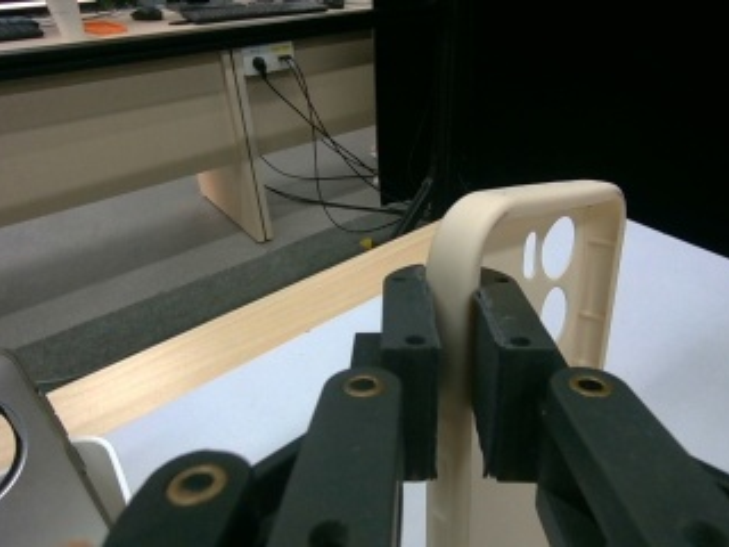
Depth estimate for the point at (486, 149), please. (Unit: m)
~1.44 m.
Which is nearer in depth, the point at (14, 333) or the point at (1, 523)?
The point at (1, 523).
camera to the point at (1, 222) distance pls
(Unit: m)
~1.41 m.
